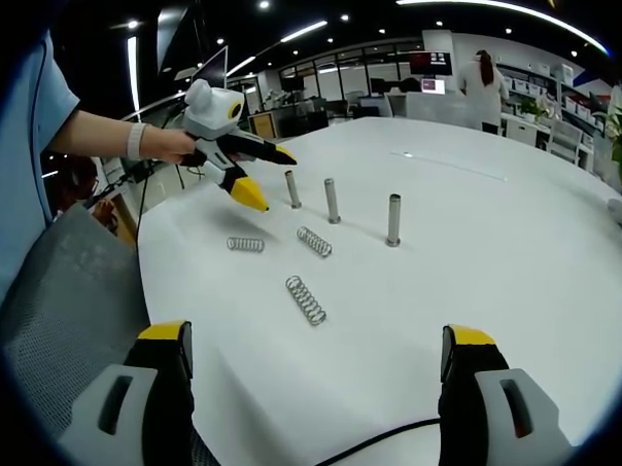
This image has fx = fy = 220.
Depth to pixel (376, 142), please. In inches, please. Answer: That's 23.3 in.
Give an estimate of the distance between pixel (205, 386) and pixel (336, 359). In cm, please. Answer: Approximately 11.0 cm.
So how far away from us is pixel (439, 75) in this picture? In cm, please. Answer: Looks like 215.1 cm.
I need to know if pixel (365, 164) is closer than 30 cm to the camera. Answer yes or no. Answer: No.
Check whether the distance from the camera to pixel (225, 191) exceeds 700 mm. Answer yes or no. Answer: No.
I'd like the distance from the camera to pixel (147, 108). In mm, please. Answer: Approximately 3903 mm.
